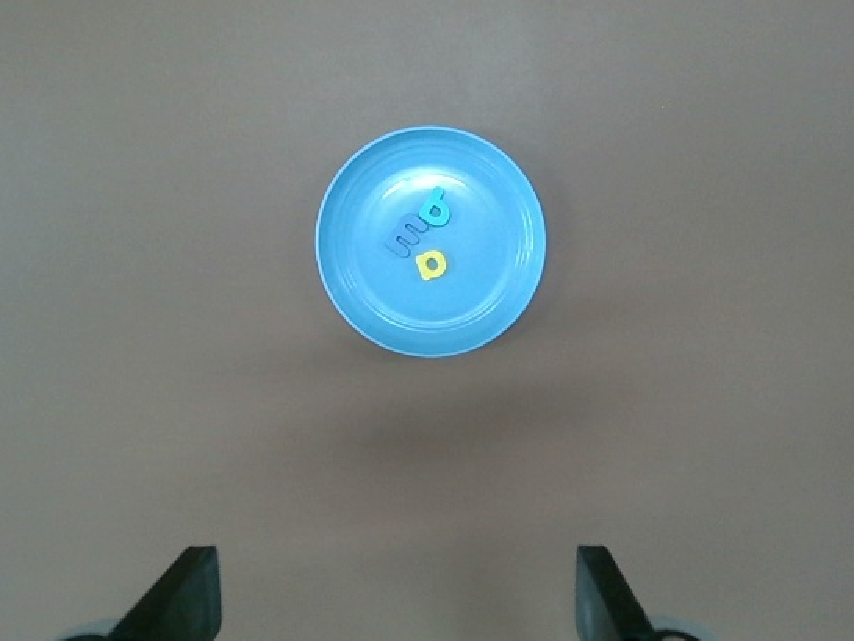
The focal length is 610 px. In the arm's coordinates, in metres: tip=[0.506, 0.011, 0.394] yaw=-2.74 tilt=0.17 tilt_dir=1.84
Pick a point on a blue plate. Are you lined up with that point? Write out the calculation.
Blue plate: pixel (430, 221)
Where the gripper would land: (436, 287)
Error right in the image: about -0.003 m
Error up in the image: about 0.059 m
Image right, in the arm's axes = (cos(yaw), sin(yaw)) = (cos(-2.74), sin(-2.74)) = (-0.920, -0.391)
Image up, in the arm's axes = (-sin(yaw), cos(yaw)) = (0.391, -0.920)
Move = error right * image right + error up * image up = -0.003 * (-0.920, -0.391) + 0.059 * (0.391, -0.920) = (0.026, -0.053) m
Goal = tip + move = (0.506, 0.011) + (0.026, -0.053) = (0.532, -0.042) m
Distance to move = sqrt(0.026^2 + (-0.053)^2) = 0.059 m
Lined up (within 0.02 m)? 0.059 >= 0.02, so no
